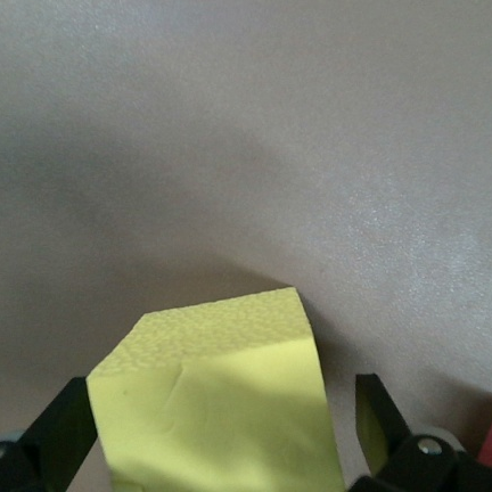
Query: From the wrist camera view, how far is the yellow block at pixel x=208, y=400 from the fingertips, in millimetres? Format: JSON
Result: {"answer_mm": 55}
